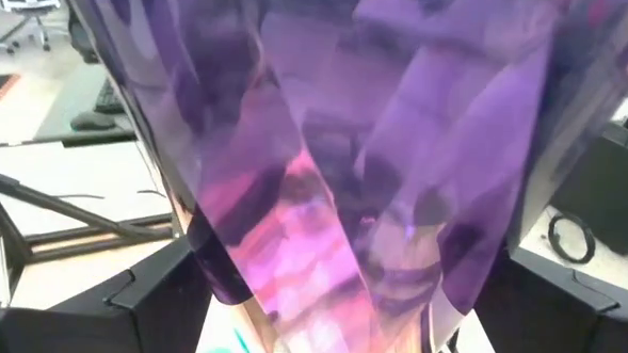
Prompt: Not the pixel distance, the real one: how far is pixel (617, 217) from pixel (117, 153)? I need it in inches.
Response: About 99.8 inches apart.

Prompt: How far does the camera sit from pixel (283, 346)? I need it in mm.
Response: I'd say 89 millimetres.

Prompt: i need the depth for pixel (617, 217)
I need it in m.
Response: About 1.968 metres from the camera.

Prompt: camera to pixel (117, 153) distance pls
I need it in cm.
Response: Its depth is about 106.5 centimetres.

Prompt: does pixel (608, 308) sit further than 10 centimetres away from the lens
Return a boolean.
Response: false

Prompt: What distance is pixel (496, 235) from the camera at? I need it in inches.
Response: Estimated at 2.9 inches.

